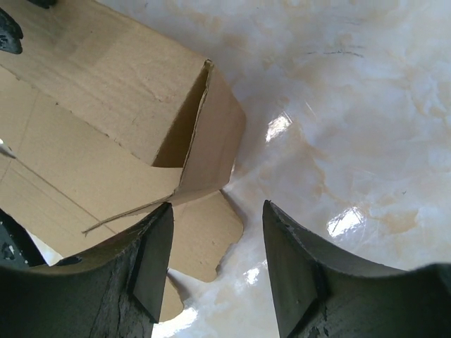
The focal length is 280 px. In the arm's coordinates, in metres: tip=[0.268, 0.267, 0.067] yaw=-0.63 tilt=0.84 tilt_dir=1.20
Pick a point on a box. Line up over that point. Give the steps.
Box: pixel (121, 123)
Spot straight below the gripper: (240, 194)
Offset right in the picture ≈ -0.032 m
Offset up in the picture ≈ 0.042 m
Picture right, in the arm's axes = (cos(yaw), sin(yaw)) = (cos(-0.63), sin(-0.63)) = (0.808, -0.589)
Picture up, in the arm's axes = (-sin(yaw), cos(yaw)) = (0.589, 0.808)
Move = offset right · picture right + offset up · picture up = -0.032 · (0.808, -0.589) + 0.042 · (0.589, 0.808) = (-0.001, 0.053) m
Target = tip + move = (0.268, 0.267) + (-0.001, 0.053) = (0.267, 0.320) m
Length of the move = √((-0.001)² + 0.053²) = 0.053 m
Already lined up (within 0.02 m)? 0.053 ≥ 0.02, so no
